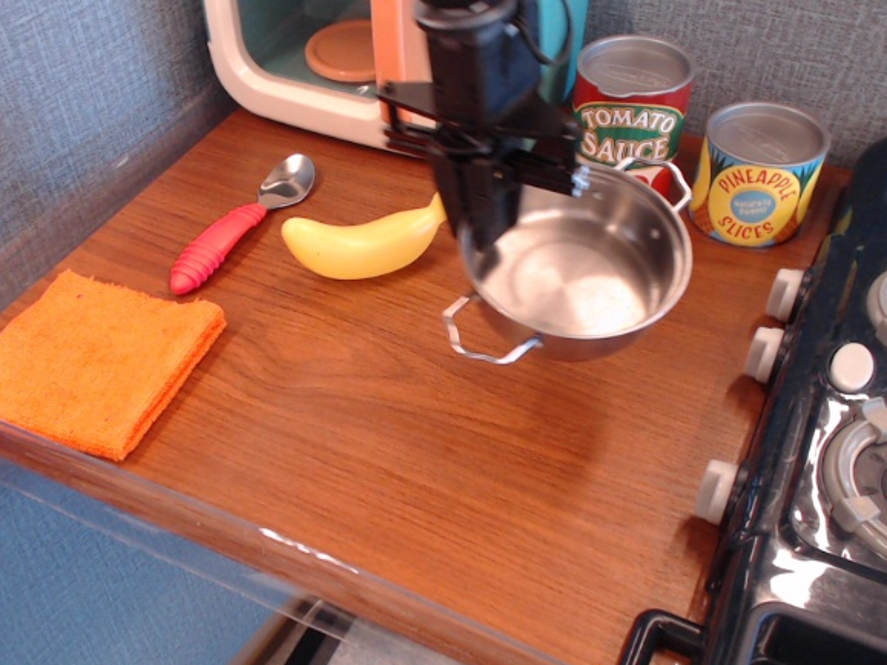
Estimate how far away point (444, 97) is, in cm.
38.7
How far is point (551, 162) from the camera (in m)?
0.388
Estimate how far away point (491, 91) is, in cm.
37.6
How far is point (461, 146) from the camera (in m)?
0.408
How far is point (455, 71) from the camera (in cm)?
37.5
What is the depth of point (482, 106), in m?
0.377
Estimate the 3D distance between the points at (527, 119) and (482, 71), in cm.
2.8
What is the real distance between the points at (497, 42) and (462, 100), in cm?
2.7
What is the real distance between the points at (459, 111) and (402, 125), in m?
0.049
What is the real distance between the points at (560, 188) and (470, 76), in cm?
5.9
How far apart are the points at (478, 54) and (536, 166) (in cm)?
5.2
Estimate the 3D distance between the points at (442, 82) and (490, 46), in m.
0.026
